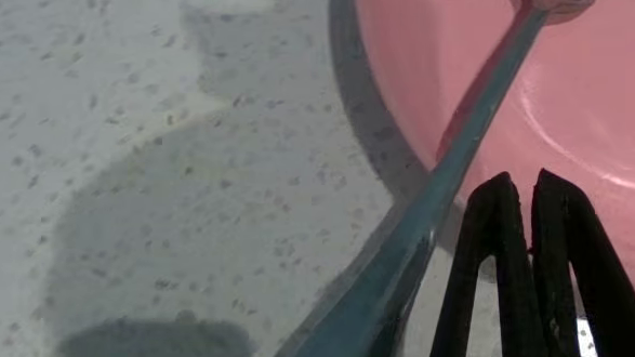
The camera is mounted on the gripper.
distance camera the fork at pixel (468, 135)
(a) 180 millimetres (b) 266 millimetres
a
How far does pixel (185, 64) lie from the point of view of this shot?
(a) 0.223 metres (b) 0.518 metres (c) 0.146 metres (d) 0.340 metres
a
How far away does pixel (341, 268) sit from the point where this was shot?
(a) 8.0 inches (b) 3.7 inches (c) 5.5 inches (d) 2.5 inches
a
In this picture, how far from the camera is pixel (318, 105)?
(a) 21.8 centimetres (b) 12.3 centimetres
a
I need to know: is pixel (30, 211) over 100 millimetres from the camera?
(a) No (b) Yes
b
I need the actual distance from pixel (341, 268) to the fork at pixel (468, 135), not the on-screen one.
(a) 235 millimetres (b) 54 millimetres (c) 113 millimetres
b
